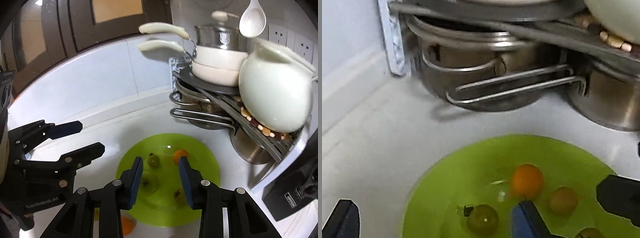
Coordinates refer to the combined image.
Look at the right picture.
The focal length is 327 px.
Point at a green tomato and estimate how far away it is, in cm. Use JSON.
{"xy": [483, 220], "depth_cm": 27.2}
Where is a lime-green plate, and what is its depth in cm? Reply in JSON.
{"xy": [439, 183], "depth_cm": 31.3}
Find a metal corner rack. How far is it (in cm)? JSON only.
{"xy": [545, 18], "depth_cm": 30.4}
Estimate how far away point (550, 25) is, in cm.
30.7
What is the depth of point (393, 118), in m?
0.417
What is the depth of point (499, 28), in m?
0.320
